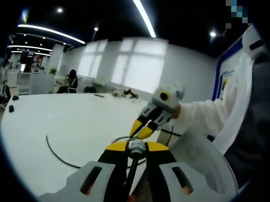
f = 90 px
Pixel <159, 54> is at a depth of 232 cm.
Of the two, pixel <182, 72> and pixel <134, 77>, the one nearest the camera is pixel <182, 72>.
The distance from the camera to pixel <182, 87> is 24 cm.
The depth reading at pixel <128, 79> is 269 cm.
